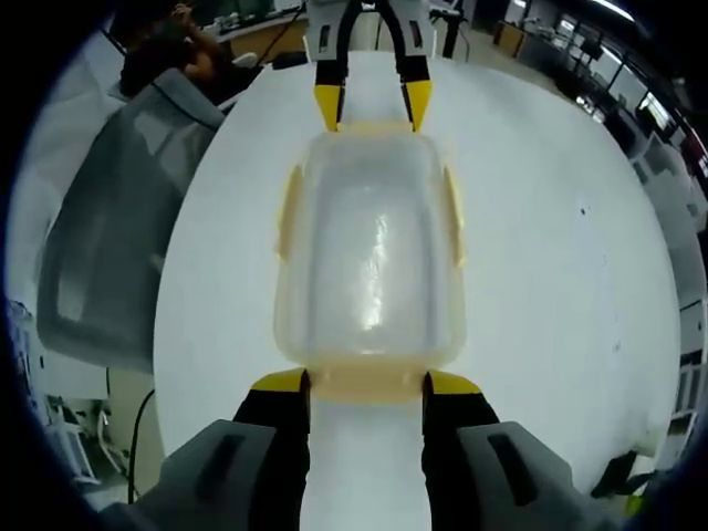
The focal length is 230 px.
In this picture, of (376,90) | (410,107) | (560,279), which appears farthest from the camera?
(376,90)

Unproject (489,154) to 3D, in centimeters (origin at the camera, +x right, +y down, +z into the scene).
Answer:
(17.1, -15.6, 25.9)

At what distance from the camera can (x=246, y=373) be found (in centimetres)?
17.7

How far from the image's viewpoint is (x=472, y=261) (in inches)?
8.18

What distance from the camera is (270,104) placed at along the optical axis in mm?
309

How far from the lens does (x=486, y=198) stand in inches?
9.15

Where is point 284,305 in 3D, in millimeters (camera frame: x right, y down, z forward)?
(-68, 32, 192)

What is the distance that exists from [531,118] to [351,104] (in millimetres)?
363

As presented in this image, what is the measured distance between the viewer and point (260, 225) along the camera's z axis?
0.738ft

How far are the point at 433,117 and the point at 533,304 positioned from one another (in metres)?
0.285

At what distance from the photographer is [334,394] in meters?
0.107

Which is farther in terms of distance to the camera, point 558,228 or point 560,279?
point 558,228

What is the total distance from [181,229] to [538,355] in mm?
430

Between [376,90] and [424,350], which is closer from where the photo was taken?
[424,350]

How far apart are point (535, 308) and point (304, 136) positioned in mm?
343

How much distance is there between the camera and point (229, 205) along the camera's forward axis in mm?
236

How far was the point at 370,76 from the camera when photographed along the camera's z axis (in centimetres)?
33.4
